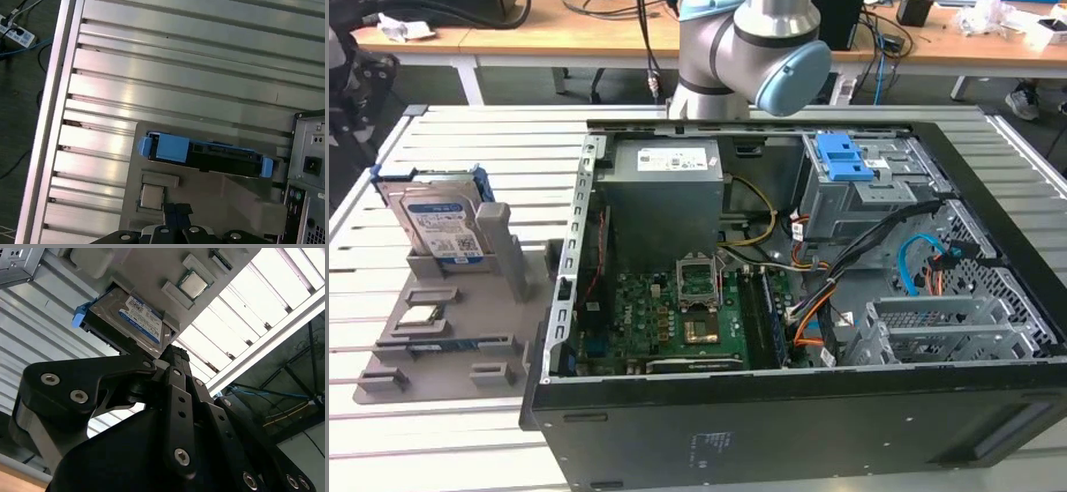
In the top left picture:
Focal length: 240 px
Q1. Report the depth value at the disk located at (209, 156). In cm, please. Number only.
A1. 21.0

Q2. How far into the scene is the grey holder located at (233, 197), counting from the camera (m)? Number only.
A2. 0.305

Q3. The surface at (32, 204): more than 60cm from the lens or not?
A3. no

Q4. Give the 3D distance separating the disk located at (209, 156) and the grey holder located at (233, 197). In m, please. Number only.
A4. 0.126

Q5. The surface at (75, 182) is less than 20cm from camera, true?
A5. no

